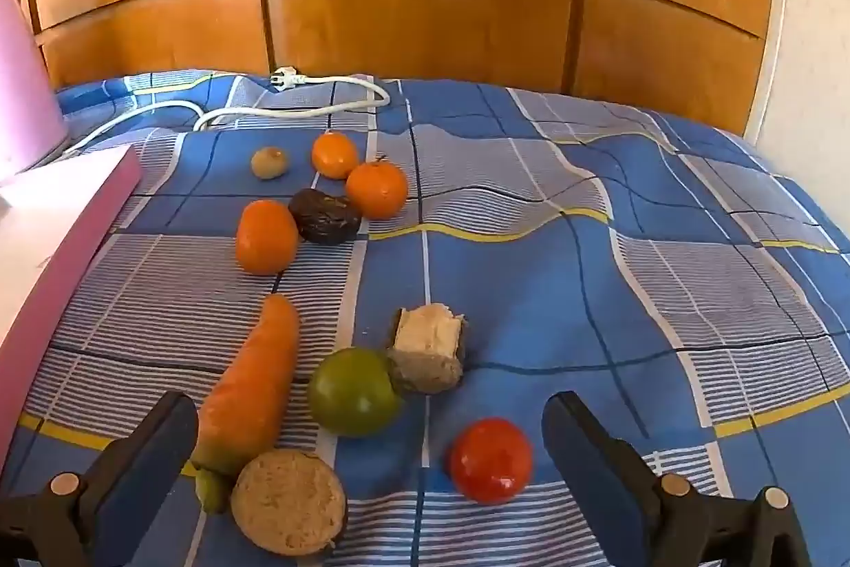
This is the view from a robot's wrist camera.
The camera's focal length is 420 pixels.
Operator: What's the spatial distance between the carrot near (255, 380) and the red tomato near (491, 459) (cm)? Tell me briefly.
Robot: Roughly 8.5 cm in a straight line.
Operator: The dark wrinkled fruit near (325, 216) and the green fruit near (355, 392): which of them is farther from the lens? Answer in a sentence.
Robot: It would be the dark wrinkled fruit.
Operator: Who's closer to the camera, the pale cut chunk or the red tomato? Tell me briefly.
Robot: Closer: the red tomato
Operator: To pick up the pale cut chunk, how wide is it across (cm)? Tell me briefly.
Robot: The pale cut chunk: about 2.6 cm.
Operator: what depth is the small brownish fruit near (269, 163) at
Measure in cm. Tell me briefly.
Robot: About 30.6 cm from the camera.
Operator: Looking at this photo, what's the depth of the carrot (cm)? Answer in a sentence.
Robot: It's about 14.4 cm away.
